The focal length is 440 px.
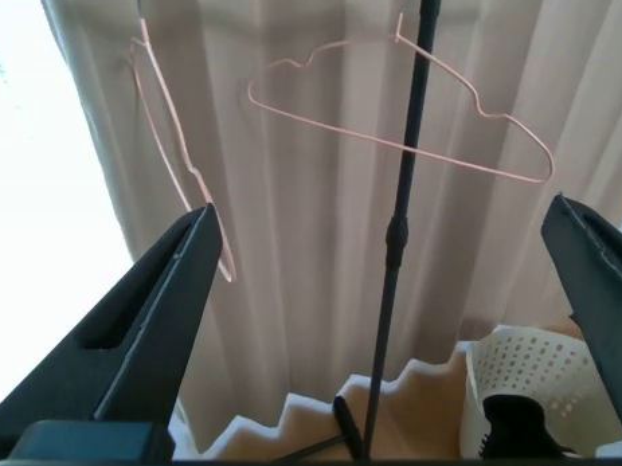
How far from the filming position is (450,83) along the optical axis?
0.82 meters

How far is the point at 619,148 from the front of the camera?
3.643 ft

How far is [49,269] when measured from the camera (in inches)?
41.49

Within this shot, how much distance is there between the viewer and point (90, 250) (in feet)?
3.49

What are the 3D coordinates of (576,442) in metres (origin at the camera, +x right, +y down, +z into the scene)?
(0.758, 0.600, 1.168)

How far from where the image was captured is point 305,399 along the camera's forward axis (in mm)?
1402

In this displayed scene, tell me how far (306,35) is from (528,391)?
4.006 ft

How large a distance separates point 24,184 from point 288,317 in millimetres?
632

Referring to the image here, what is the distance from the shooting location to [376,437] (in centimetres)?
129.7

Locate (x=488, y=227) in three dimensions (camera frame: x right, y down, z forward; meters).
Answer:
(0.475, -0.015, 1.132)

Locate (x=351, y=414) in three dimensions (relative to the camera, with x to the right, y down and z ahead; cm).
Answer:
(12.5, 56.0, 133.9)

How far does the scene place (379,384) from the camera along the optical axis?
96.6 centimetres

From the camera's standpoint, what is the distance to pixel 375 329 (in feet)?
4.14

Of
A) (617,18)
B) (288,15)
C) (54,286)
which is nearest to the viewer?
(288,15)

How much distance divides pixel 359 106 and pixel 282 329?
0.61m

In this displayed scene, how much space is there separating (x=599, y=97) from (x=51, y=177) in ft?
4.03

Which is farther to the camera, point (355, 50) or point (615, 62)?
point (615, 62)

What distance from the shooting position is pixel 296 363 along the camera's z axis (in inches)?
49.81

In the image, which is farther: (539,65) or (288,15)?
(539,65)

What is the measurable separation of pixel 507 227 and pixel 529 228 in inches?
3.47

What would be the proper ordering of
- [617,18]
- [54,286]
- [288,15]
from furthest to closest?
[54,286], [617,18], [288,15]

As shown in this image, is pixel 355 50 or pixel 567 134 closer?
pixel 355 50

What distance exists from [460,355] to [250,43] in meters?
1.28
